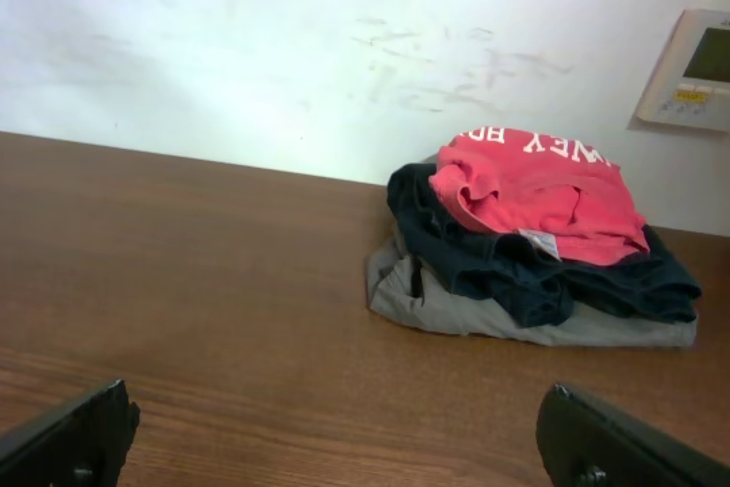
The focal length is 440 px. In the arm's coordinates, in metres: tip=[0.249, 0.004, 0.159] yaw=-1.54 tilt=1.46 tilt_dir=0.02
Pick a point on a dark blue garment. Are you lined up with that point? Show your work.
Dark blue garment: pixel (491, 265)
Where the gripper would land if it went straight down: below the image
Error right in the image: about 0.133 m
Error up in the image: about 0.224 m
Image right, in the arm's axes = (cos(yaw), sin(yaw)) = (cos(-1.54), sin(-1.54)) = (0.031, -1.000)
Image up, in the arm's axes = (-sin(yaw), cos(yaw)) = (1.000, 0.031)
Move = error right * image right + error up * image up = 0.133 * (0.031, -1.000) + 0.224 * (1.000, 0.031) = (0.228, -0.126) m
Goal = tip + move = (0.249, 0.004) + (0.228, -0.126) = (0.477, -0.122) m
Distance to move = sqrt(0.228^2 + (-0.126)^2) = 0.260 m
Lined up (within 0.02 m)? 0.260 >= 0.02, so no
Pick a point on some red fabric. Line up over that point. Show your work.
Red fabric: pixel (518, 180)
Where the gripper would land if it went straight down: below the image
Error right in the image: about 0.178 m
Error up in the image: about 0.322 m
Image right, in the arm's axes = (cos(yaw), sin(yaw)) = (cos(-1.54), sin(-1.54)) = (0.031, -1.000)
Image up, in the arm's axes = (-sin(yaw), cos(yaw)) = (1.000, 0.031)
Move = error right * image right + error up * image up = 0.178 * (0.031, -1.000) + 0.322 * (1.000, 0.031) = (0.328, -0.168) m
Goal = tip + move = (0.249, 0.004) + (0.328, -0.168) = (0.577, -0.164) m
Distance to move = sqrt(0.328^2 + (-0.168)^2) = 0.369 m
Lined up to begin with (within 0.02 m)? 0.369 >= 0.02, so no
